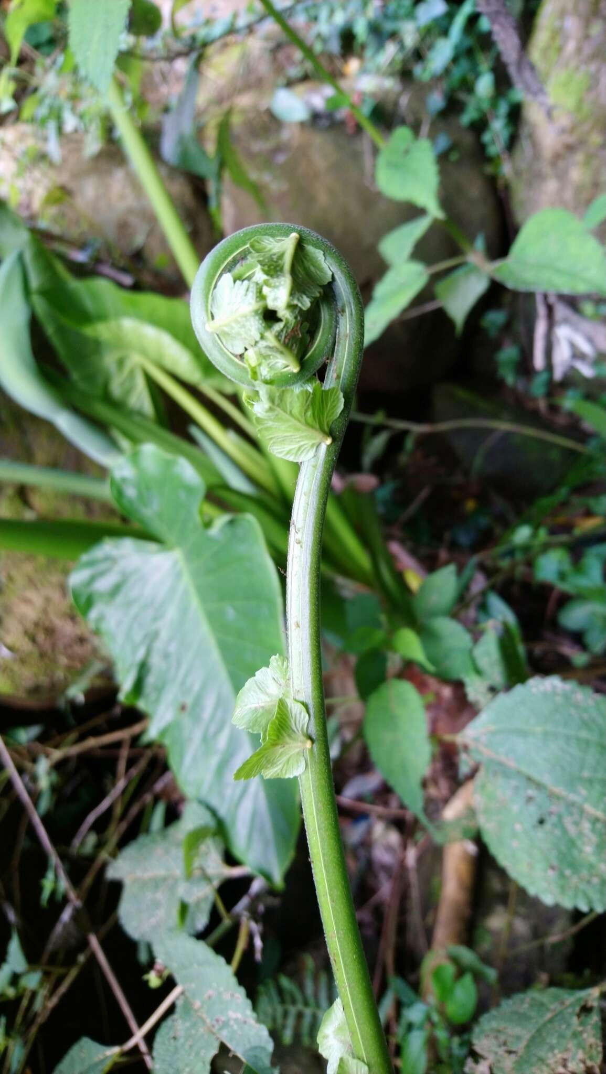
(1) Judge whether the gray rock located at <361, 219> lies more than 160 cm away from the camera. Answer in JSON.
Solution: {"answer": false}
(2) What distance is the fern frond located at <296, 1004> from the camera at in centimeters? Answer in JSON.
Solution: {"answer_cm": 45.6}
(3) Please report the distance between the lens and the toothed green leaf located at <170, 877>. Measure in centimeters. Answer in JSON.
Solution: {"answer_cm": 43.5}
(4) camera to the surface at <225, 351> longer than camera to the surface at <410, 357>? Answer in JSON.
Solution: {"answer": false}
(5) i need the depth for the surface at <405, 113>
Measure in centimeters. Answer in JSON.
Solution: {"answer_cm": 76.7}
(6) what is distance between the toothed green leaf located at <170, 877> and the fern frond located at <296, 1004>
Measure in centimeters. Answer in JSON.
Solution: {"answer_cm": 11.5}
(7) Depth of the surface at <545, 477> from the viewer in centimeters? Answer in JSON.
Solution: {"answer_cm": 79.3}
